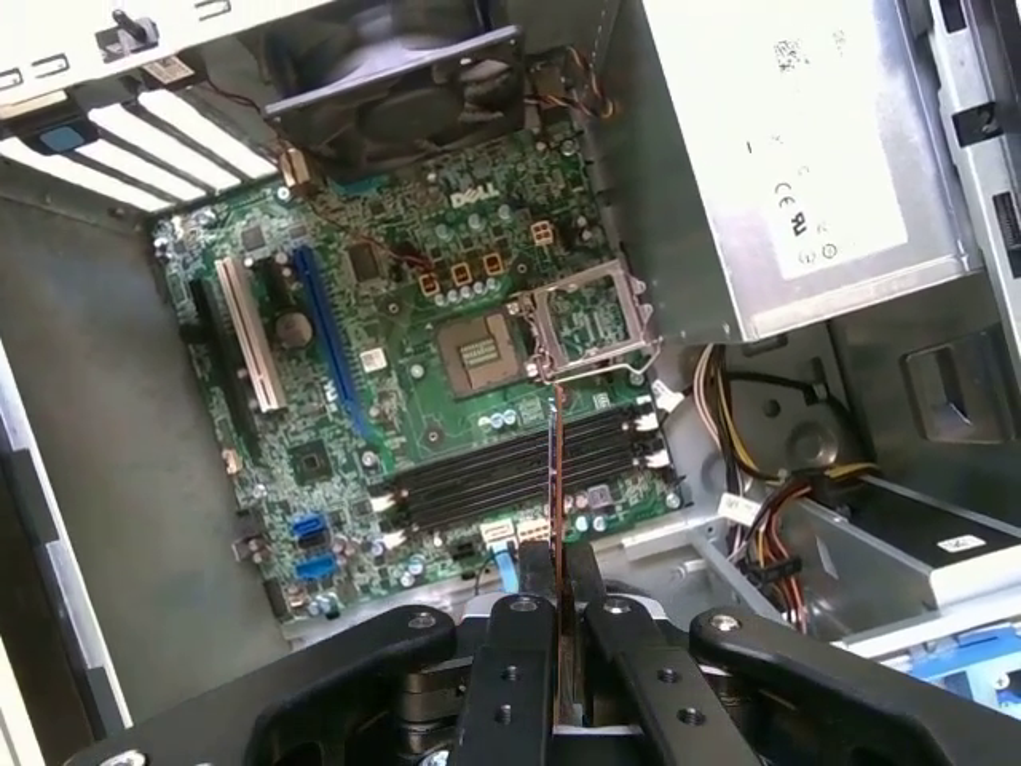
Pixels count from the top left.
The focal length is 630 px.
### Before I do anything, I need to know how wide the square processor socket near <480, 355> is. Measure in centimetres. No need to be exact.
Just about 4 centimetres.

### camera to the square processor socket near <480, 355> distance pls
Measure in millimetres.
The camera is 350 millimetres from the square processor socket near <480, 355>.

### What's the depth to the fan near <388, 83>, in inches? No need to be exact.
8 inches, roughly.

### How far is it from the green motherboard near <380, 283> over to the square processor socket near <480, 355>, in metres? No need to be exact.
Roughly 0.07 metres.

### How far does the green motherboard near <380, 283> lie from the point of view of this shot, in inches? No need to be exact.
Roughly 14 inches.

